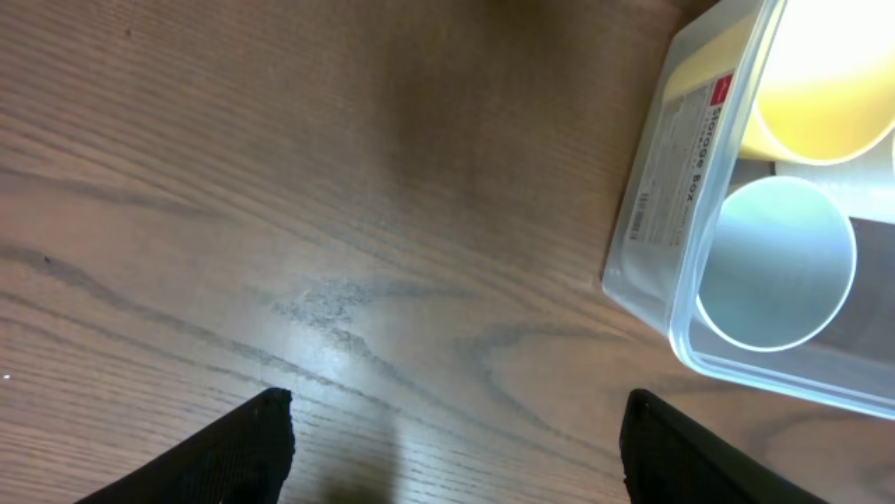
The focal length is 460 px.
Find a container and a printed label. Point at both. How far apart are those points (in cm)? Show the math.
Container: at (706, 98), depth ≈ 19.9 cm
Printed label: at (669, 189), depth ≈ 21.8 cm
Gap in the image plane ≈ 3.8 cm
Depth gap = 21.8 - 19.9 = 1.9 cm
Distance = sqrt(gap in the image plane^2 + depth gap^2) = sqrt(3.8^2 + 1.9^2) = 4.2 cm
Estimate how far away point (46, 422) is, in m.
0.254
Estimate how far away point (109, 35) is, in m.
0.233
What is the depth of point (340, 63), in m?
0.248
